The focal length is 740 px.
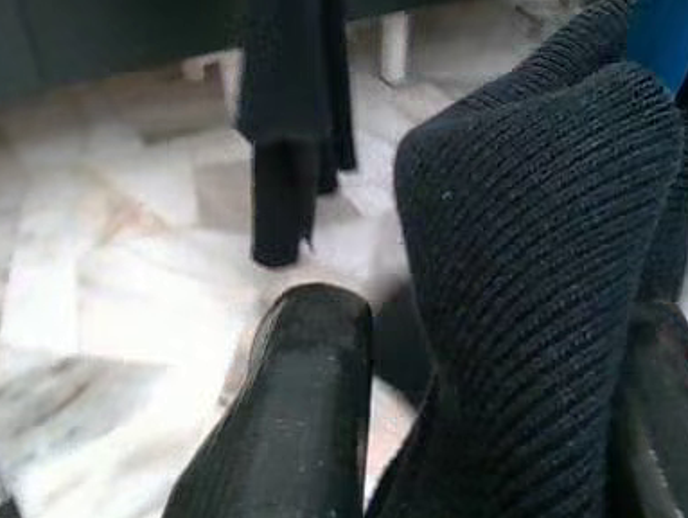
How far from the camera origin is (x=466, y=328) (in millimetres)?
67

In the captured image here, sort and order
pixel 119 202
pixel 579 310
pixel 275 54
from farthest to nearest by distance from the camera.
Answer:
pixel 119 202 > pixel 275 54 > pixel 579 310

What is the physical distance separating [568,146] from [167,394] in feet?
3.268

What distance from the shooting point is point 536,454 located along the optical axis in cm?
5.9

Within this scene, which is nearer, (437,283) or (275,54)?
(437,283)

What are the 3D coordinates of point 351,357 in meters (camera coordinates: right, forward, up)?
(0.001, 0.078, -0.011)

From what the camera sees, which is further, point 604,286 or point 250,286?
point 250,286

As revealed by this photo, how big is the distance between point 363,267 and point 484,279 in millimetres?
1125

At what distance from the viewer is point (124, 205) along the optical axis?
130.7cm

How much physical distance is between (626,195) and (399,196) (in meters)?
0.025

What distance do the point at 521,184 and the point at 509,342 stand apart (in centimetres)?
1.4

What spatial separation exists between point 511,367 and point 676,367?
19 millimetres

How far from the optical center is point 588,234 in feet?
0.209

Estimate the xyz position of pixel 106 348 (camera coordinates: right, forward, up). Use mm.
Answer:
(-338, 1070, -129)

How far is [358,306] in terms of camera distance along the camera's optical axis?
3.65 inches

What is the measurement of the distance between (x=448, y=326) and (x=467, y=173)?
1.5 centimetres

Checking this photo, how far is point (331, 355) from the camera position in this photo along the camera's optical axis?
0.075 metres

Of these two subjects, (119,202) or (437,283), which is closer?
(437,283)

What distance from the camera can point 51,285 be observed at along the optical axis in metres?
1.163

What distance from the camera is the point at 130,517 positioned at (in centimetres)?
88.0

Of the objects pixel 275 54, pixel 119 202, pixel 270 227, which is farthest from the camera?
pixel 119 202

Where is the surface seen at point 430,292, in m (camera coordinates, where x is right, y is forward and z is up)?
(0.009, 0.072, -0.003)

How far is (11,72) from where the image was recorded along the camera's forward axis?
1148 millimetres
